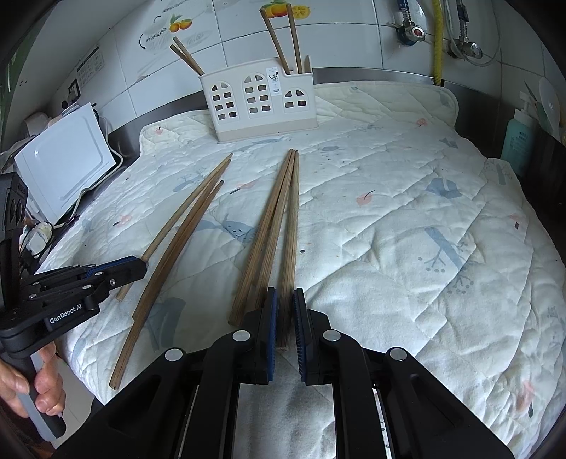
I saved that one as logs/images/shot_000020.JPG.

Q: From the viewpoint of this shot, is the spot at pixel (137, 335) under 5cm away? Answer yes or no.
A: no
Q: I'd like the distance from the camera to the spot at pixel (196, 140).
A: approximately 43.1cm
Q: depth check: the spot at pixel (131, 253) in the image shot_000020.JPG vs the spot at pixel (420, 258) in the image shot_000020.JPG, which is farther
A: the spot at pixel (131, 253) in the image shot_000020.JPG
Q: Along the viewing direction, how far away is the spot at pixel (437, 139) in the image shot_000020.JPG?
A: approximately 27.6cm
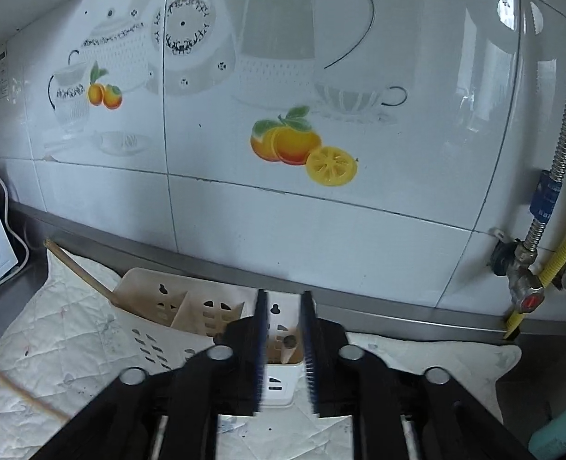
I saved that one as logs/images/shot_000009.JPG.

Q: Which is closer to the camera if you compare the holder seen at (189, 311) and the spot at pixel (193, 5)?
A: the spot at pixel (193, 5)
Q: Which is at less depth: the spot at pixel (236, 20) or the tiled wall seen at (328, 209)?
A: the spot at pixel (236, 20)
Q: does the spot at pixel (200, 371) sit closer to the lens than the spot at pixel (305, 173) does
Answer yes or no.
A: yes
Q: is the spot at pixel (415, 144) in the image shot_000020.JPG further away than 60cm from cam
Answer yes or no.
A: no
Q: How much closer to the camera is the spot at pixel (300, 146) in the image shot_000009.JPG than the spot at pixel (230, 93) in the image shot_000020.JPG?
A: 5.7cm
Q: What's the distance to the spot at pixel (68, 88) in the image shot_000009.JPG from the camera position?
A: approximately 26.6cm
